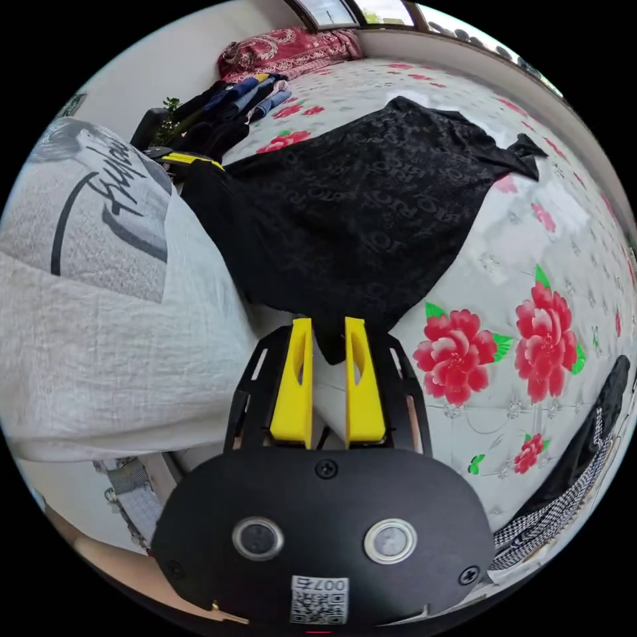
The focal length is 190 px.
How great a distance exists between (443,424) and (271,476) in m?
0.240

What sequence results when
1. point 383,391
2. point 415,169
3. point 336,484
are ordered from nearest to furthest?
point 336,484, point 383,391, point 415,169

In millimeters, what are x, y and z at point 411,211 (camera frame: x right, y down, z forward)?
(134, -167, 226)

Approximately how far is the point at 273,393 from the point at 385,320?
18.8 cm

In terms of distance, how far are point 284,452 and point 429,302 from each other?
0.235 meters

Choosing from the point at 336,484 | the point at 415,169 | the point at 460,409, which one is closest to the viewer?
the point at 336,484

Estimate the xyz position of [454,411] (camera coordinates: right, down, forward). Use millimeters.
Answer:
(170, 109, 187)

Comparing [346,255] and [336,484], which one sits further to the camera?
[346,255]

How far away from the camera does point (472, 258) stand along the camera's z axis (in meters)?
0.202

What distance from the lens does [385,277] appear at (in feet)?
0.762

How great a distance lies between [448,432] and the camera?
0.184 m

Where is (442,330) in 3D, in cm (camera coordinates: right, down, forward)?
(15.3, 0.6, 20.7)

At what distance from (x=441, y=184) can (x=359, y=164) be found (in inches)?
5.67

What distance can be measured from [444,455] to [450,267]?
253 millimetres

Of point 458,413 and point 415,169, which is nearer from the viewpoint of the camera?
point 458,413

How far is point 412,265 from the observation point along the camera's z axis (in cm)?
22.6

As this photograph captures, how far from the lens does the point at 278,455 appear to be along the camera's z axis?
47mm

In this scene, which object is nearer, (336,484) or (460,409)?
(336,484)

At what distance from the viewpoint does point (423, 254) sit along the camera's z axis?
0.223 m

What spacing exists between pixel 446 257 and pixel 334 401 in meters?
0.245

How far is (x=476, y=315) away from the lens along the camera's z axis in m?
0.194

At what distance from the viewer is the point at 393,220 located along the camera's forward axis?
0.767 ft

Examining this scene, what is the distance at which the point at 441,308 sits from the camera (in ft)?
0.689
